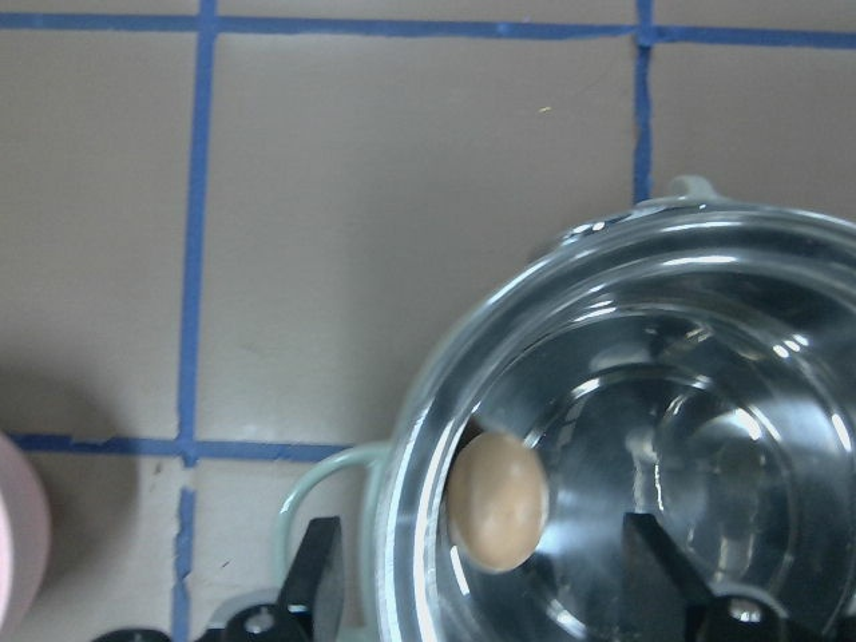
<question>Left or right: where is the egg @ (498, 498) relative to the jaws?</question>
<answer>right</answer>
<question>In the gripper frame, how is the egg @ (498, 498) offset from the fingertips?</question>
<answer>right 0.015 m, then down 0.026 m, then forward 0.097 m</answer>
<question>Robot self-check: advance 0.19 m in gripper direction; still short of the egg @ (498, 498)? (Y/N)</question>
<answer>N</answer>
